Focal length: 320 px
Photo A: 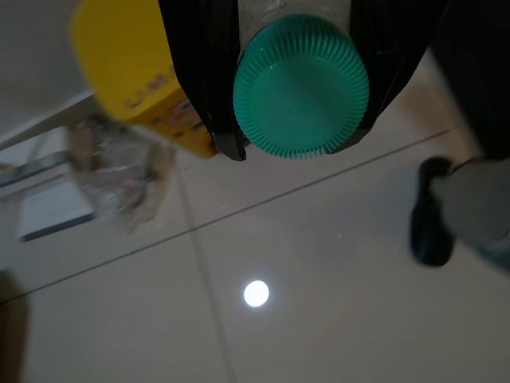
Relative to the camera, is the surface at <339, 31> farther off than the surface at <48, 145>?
No.
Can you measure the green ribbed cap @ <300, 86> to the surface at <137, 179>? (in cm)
~64 centimetres.
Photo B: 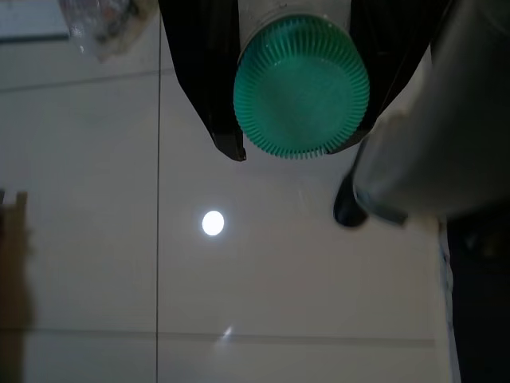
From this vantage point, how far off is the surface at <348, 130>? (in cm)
~8 centimetres.
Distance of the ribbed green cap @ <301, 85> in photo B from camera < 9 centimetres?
Yes.
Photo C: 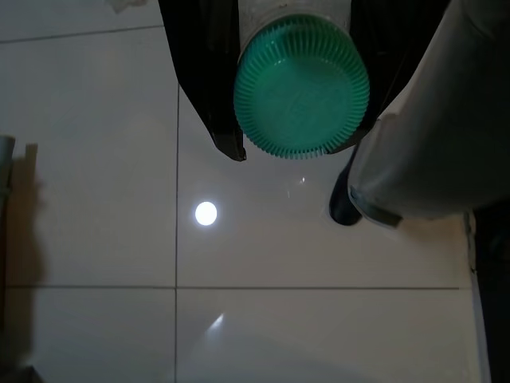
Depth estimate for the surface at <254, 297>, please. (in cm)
~56 centimetres.
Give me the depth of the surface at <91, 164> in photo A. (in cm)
~67 centimetres.
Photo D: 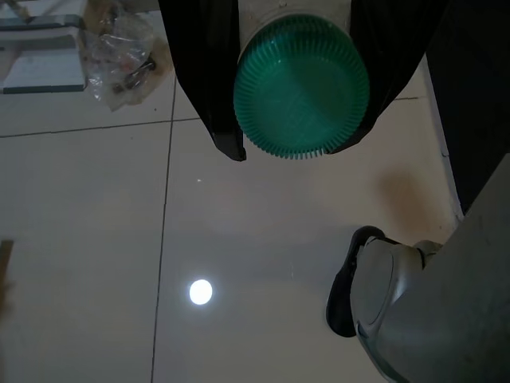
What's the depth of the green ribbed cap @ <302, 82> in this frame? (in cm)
~7 centimetres.
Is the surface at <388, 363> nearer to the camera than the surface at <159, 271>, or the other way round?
The surface at <388, 363>.
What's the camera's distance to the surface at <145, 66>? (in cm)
~60 centimetres.
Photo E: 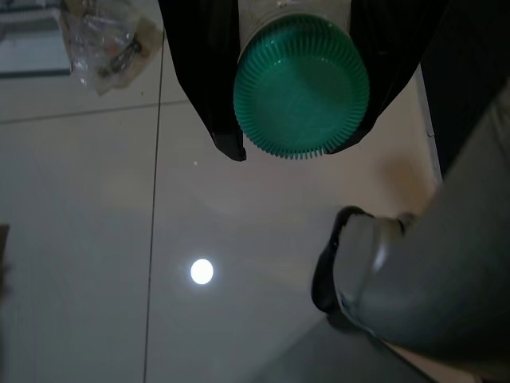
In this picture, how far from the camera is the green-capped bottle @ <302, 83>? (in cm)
~7 centimetres.
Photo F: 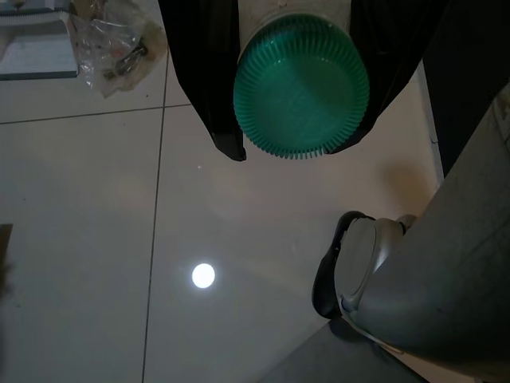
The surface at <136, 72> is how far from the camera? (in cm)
~61 centimetres.
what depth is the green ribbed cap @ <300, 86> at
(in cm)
~6 centimetres.
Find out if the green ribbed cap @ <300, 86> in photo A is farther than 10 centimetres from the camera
No.
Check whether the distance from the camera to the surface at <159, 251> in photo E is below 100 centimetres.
Yes.
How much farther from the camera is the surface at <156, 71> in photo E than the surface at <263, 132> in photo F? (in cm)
54 centimetres.
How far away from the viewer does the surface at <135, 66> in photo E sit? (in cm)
~61 centimetres.
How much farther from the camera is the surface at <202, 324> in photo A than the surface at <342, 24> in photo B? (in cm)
53 centimetres.
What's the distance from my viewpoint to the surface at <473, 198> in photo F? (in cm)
~12 centimetres.
